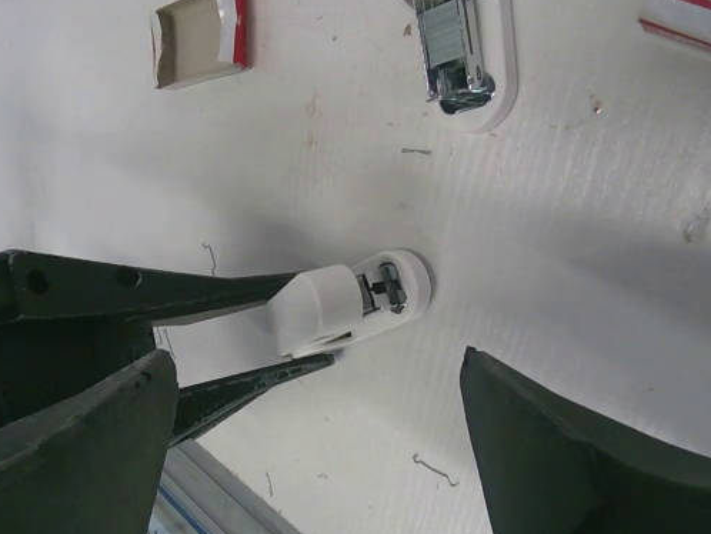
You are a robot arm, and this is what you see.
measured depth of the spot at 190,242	308 millimeters
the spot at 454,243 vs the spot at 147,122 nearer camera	the spot at 454,243
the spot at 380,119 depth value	210 millimeters
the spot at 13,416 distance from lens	156 millimeters
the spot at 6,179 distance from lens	517 millimeters
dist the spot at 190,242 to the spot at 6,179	328 millimeters
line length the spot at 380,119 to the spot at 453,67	46 millimeters
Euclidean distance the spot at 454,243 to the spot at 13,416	150 millimeters
